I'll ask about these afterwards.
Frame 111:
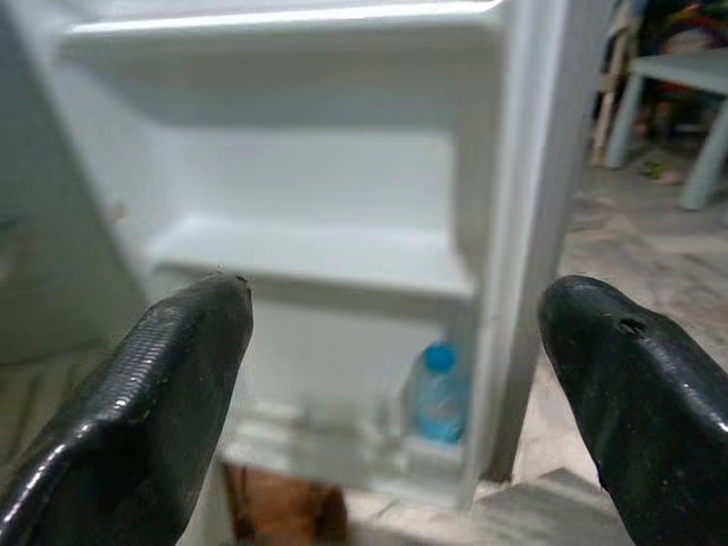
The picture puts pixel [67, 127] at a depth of 44 centimeters.
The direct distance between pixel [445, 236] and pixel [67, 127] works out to 37 centimeters.
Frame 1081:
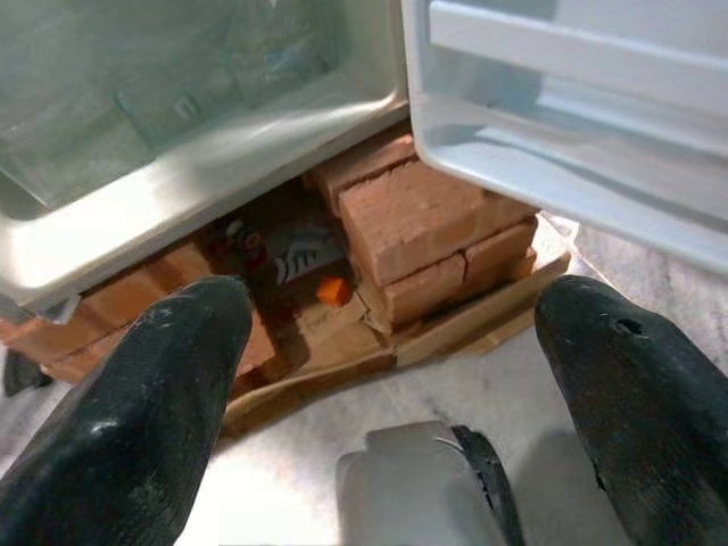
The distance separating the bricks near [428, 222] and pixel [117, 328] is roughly 34 centimeters.
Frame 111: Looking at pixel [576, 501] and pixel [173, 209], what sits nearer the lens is pixel [173, 209].
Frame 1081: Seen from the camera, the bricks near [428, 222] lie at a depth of 45 centimeters.
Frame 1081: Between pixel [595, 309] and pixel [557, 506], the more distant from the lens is pixel [557, 506].
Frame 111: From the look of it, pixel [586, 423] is 8 centimeters from the camera.
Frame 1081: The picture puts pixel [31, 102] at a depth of 38 centimeters.
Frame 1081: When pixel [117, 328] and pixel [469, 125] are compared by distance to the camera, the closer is pixel [469, 125].
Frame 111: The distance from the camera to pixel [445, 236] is 46 centimeters.
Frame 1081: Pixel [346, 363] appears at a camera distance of 54 centimeters.
